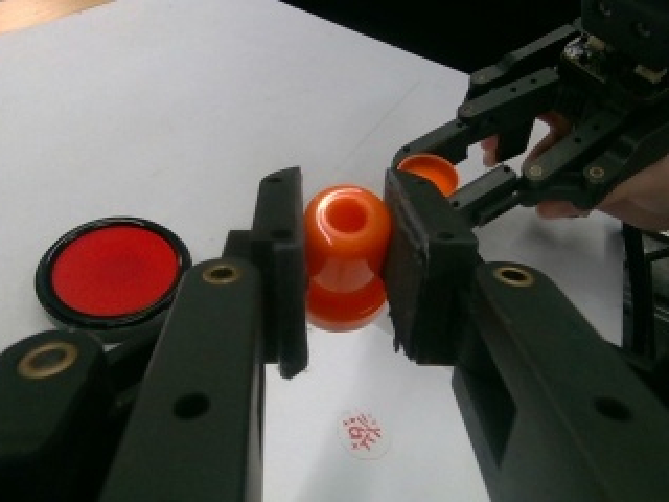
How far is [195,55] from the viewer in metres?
0.39

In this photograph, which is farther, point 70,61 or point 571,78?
point 70,61

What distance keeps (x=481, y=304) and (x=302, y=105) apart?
0.32 meters

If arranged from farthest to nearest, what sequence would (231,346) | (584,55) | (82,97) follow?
(82,97) → (584,55) → (231,346)

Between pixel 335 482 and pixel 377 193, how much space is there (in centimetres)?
18.8

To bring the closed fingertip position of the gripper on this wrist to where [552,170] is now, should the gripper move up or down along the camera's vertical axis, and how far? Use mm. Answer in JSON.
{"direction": "up", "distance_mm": 28}

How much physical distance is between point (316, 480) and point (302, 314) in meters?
0.12

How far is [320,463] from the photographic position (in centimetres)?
18.1

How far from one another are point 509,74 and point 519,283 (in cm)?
17.6

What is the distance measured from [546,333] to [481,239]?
24.4 cm

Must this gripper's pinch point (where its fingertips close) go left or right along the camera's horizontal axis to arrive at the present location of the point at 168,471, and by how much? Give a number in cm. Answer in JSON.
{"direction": "left", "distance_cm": 1.6}

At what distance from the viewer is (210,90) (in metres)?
0.36

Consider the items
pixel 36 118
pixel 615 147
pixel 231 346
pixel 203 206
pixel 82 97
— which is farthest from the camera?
pixel 82 97

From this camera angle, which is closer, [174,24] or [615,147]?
[615,147]

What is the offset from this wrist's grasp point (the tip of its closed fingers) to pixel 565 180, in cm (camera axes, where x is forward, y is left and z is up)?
(8.4, -9.6, 2.4)

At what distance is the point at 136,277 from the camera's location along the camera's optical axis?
0.21 metres

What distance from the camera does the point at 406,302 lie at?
94mm

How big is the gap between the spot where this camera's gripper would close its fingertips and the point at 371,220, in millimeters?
10

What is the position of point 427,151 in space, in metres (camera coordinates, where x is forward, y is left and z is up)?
(0.207, -0.042, 0.045)

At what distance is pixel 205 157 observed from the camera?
0.30 m

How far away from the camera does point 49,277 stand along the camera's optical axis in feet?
0.64

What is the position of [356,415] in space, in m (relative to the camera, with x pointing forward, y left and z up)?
(0.198, -0.009, -0.071)

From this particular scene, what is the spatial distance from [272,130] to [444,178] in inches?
6.79

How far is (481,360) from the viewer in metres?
0.08

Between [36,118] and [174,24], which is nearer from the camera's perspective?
[36,118]

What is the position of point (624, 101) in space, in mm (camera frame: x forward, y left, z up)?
(193, -120, 62)

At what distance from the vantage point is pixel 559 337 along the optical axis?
2.59 inches
